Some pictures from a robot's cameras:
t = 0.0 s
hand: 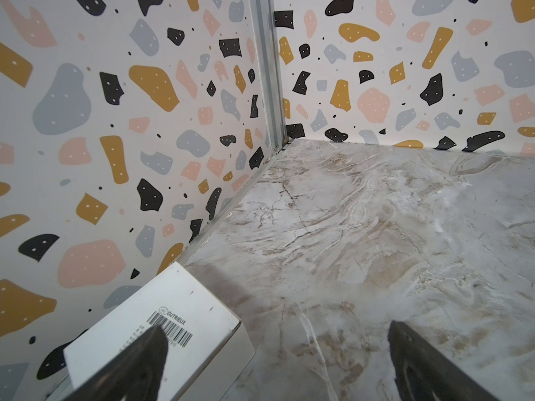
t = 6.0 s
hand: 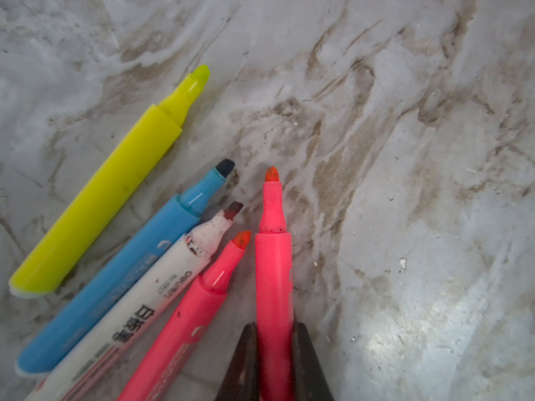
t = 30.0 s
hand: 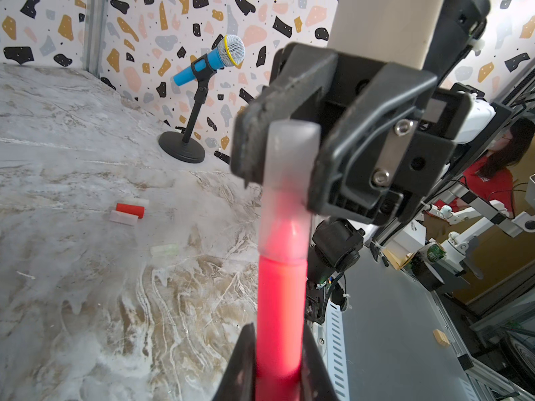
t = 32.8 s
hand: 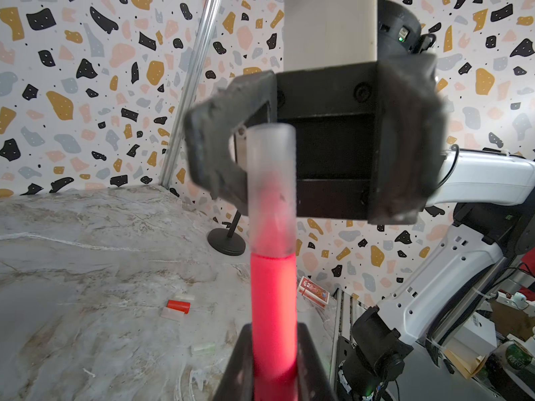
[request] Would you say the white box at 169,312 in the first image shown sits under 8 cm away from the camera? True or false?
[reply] False
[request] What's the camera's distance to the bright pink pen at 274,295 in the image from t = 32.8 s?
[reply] 6.9 cm or so.
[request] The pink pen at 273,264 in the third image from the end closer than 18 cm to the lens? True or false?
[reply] True
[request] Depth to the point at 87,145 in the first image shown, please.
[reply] Roughly 23.7 cm from the viewpoint.
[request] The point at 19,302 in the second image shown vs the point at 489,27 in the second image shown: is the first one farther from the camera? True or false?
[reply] True
